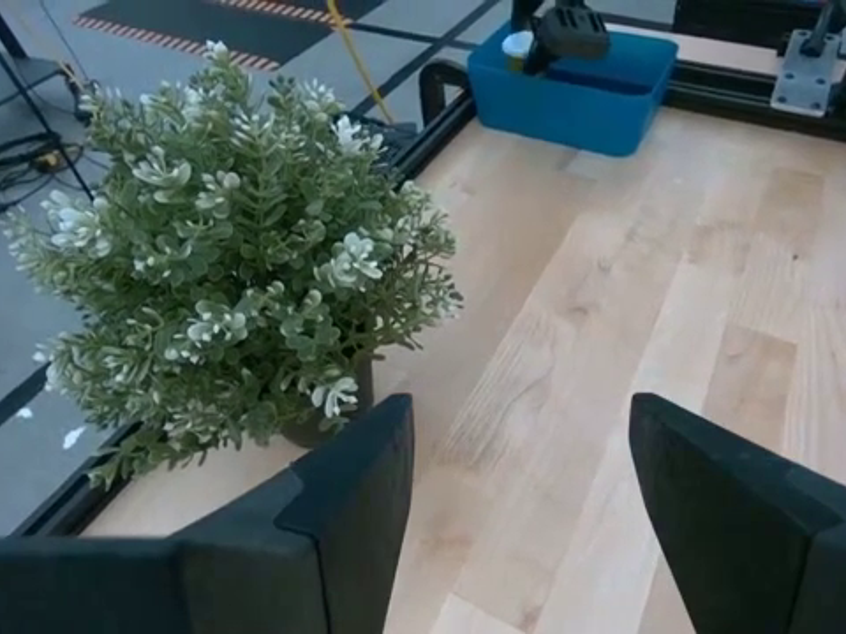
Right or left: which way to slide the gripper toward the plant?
Left
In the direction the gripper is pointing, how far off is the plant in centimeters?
12.1 cm
